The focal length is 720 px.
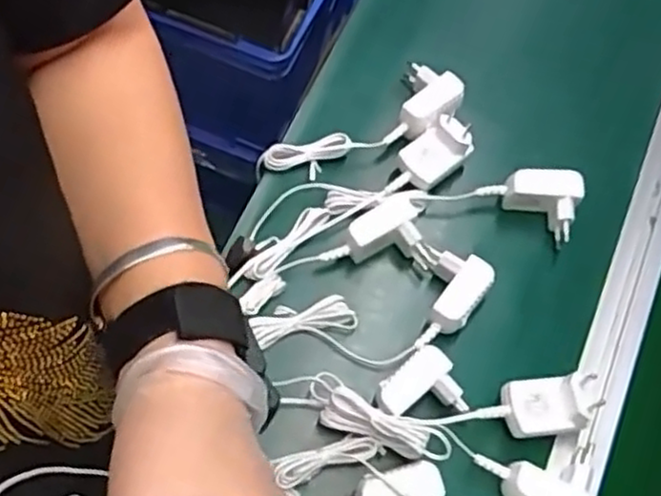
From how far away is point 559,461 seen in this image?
1.905 ft

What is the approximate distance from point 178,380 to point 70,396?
6.4cm

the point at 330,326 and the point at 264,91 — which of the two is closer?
the point at 330,326

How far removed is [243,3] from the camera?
91.3 centimetres

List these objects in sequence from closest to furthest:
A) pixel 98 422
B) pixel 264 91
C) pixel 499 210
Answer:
1. pixel 98 422
2. pixel 499 210
3. pixel 264 91

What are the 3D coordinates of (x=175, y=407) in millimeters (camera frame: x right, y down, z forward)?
(-53, 55, 245)

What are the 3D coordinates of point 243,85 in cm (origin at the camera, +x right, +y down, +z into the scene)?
(-13.3, -25.0, 109.7)

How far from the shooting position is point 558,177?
23.74 inches

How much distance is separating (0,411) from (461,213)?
0.456 meters

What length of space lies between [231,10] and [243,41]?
0.042m

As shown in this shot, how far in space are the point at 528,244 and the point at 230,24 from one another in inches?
19.56

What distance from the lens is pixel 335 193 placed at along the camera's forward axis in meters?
0.609

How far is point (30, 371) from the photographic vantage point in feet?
0.882

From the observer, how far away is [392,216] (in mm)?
583

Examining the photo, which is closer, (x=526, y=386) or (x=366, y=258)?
(x=526, y=386)

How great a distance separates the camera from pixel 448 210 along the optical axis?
64.6 cm

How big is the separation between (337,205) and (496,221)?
0.145 meters

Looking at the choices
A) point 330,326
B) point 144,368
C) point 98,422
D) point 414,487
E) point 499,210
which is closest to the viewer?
point 144,368

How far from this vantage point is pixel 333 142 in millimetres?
619

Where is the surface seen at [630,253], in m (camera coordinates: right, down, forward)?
(0.265, 0.005, 0.647)

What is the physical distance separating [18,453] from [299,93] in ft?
2.797

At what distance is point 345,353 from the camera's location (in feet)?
1.883

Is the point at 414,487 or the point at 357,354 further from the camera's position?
the point at 357,354
